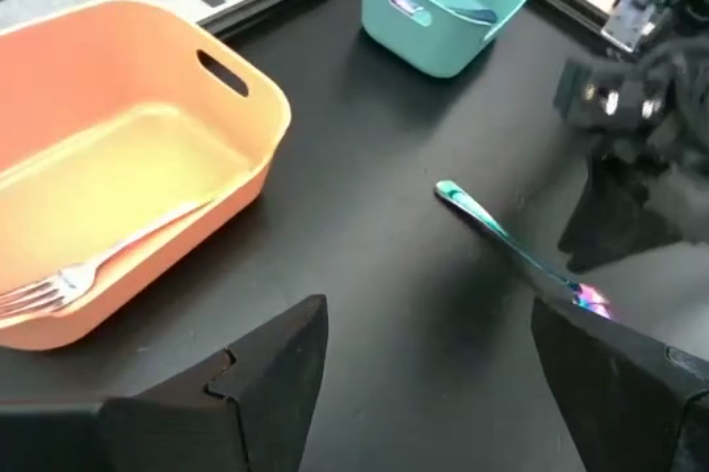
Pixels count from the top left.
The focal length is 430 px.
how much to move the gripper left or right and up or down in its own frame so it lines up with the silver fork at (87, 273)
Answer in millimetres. left 190 and down 48
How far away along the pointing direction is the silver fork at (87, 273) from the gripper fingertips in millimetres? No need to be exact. 129
